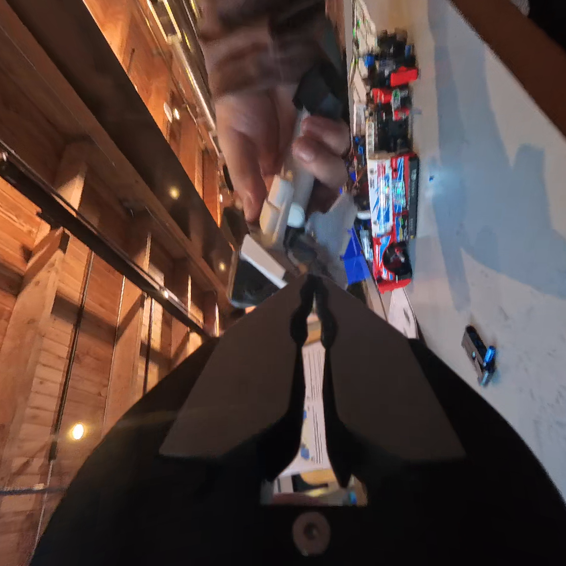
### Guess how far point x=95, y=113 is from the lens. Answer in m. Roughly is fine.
Roughly 4.15 m from the viewpoint.

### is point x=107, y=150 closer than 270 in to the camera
Yes

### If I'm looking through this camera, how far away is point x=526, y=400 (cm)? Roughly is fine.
About 20 cm.

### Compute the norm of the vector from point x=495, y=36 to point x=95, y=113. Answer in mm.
Roughly 4886 mm in a straight line.

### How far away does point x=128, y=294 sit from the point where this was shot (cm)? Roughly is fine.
It's about 456 cm away.

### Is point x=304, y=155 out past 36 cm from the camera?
No

